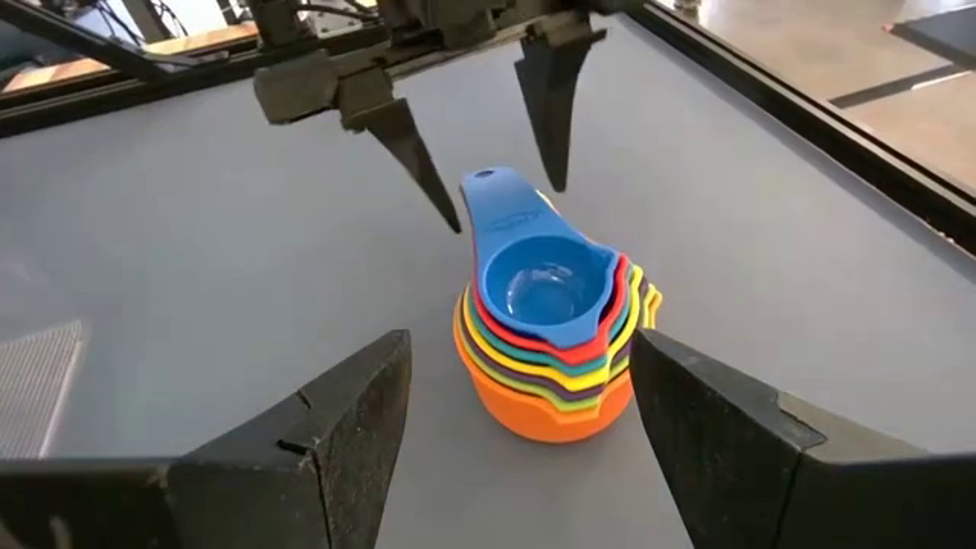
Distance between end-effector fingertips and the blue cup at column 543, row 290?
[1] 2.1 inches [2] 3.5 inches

2

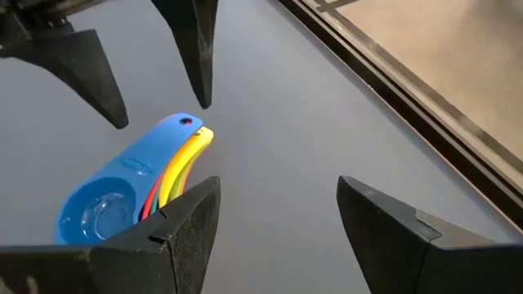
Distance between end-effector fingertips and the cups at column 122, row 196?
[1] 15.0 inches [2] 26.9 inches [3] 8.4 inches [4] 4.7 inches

4

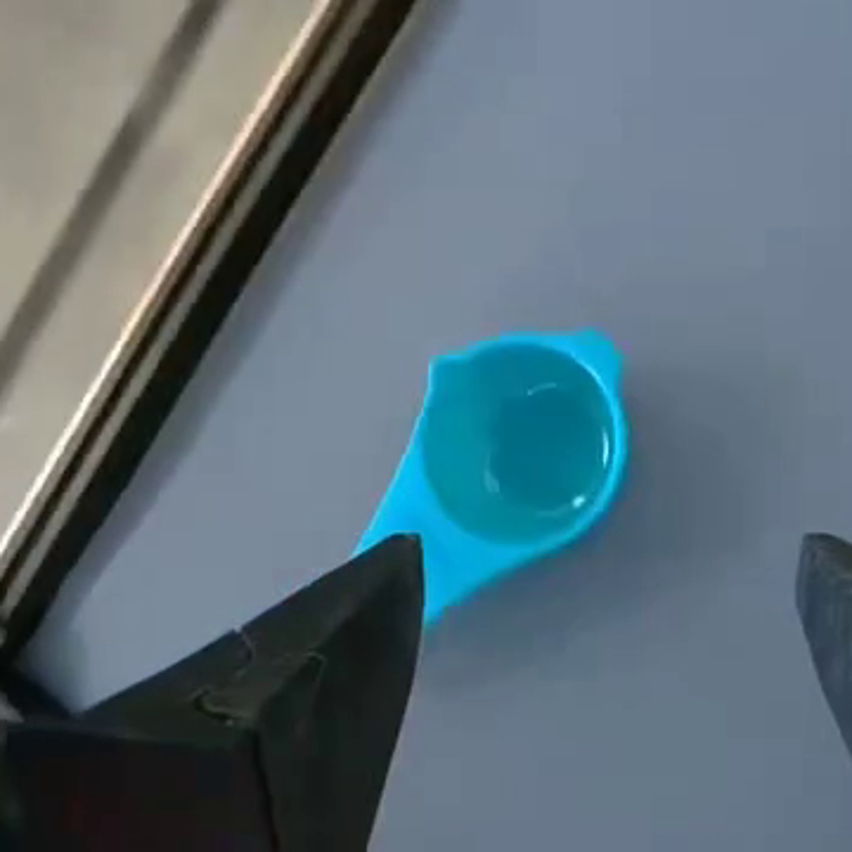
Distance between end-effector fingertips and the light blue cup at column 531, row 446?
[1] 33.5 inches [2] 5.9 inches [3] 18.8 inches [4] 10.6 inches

2

